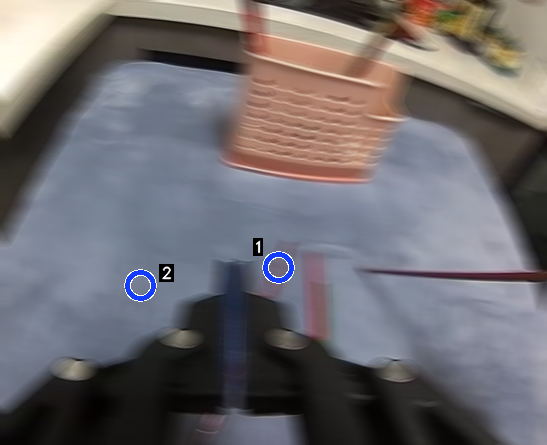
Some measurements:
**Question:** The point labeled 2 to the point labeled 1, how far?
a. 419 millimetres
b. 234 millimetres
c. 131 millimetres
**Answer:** c

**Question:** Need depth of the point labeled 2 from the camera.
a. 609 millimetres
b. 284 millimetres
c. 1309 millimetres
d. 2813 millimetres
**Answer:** b

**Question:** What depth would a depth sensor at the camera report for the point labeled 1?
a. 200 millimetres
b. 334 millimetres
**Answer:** b

